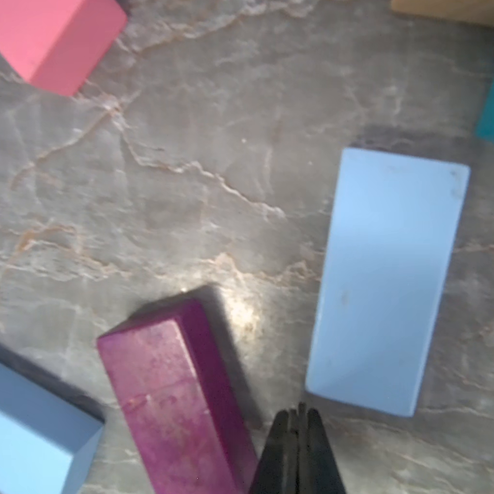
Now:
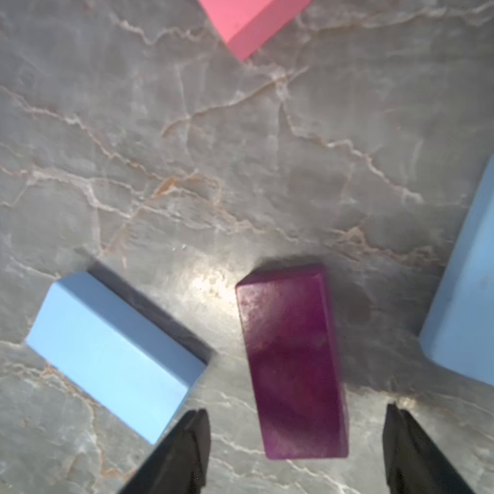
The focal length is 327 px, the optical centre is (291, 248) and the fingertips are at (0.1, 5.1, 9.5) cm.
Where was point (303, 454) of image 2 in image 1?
out of view
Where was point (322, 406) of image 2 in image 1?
[208, 457]
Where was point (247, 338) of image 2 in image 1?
[119, 394]
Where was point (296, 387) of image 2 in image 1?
[177, 440]
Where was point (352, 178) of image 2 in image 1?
[209, 202]
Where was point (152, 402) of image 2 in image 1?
[38, 476]
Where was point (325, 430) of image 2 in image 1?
[217, 481]
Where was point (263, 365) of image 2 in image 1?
[140, 421]
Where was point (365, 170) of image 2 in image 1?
[220, 191]
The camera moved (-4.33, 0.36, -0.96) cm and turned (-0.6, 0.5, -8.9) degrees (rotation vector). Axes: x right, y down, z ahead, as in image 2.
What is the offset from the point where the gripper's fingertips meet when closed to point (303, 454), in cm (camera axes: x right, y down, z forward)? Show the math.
In image 1: out of view, so can't triangulate
Depth by eye ≈ 11.1 cm
Right of the camera ≈ 0.4 cm
Down from the camera ≈ 6.5 cm
Offset = (right, down, depth) − fingertips = (0.4, 6.5, 11.1) − (0.1, 5.1, 9.5) = (0.3, 1.4, 1.6) cm
Would the fingertips close on that exact spot? no
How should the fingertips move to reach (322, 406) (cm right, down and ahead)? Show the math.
In image 1: (208, 457)
Lens distortion: small
Corrected for the turn = (208, 457) rotated by (0.6, -0.5, 8.9) degrees = (175, 437)
Shift in x = 175 − 322 = -147 px
Pixels from centre = 175 − 291 = -116 px
Depth = (focal length × move right − pixels from centre × move ahead) / shift = (327 × (-4.33) − (-116) × (-0.96)) / (-147) = (-1415.91 − 111.36) / (-147) = -1527.27 / (-147) = 10.4 cm
Right of the camera ≈ 1.0 cm
Down from the camera ≈ 4.7 cm
Offset = (right, down, depth) − fingertips = (1.0, 4.7, 10.4) − (0.1, 5.1, 9.5) = (0.9, -0.4, 0.9) cm
Would the fingertips close on that exact spot? maybe
